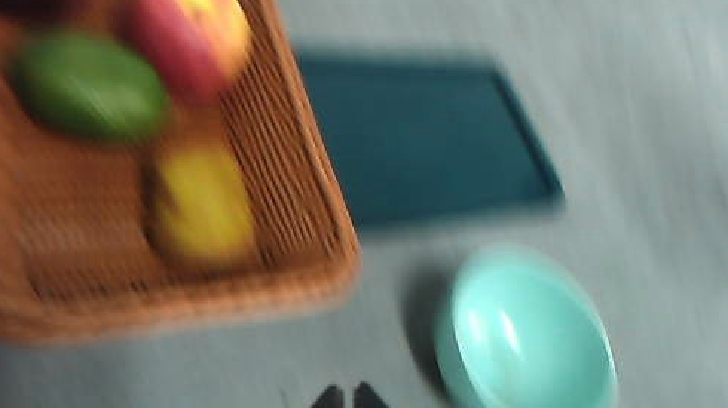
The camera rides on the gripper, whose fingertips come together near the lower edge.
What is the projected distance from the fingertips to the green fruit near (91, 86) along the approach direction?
10.2in.
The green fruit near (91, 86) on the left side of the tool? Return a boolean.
True
